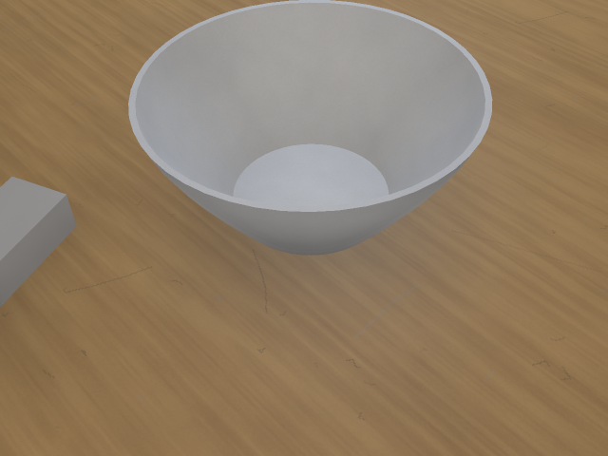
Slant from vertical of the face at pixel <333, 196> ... 90°
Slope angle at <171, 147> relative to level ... 60°
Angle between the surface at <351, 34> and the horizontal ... 63°
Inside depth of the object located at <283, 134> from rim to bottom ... 55 mm
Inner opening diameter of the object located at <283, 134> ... 133 mm
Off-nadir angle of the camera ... 45°
